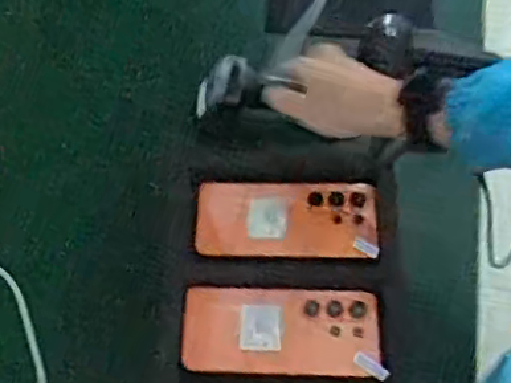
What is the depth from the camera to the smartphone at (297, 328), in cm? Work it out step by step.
Edge pixels: (181, 330), (380, 336)
Actual span across the line of sight ≈ 17.8 cm
Span in the image = √((380 − 181)² + (336 − 330)²) = 199 px
Focal length ≈ 750 px
Distance from the camera = focal length × actual span / span in the image = 750 × 17.8 / 199 = 67.1 cm
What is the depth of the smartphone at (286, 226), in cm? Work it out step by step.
Edge pixels: (194, 219), (377, 221)
Actual span across the line of sight ≈ 17.7 cm
Span in the image = √((377 − 194)² + (221 − 219)²) = 183 px
Distance from the camera = focal length × actual span / span in the image = 750 × 17.7 / 183 = 72.5 cm
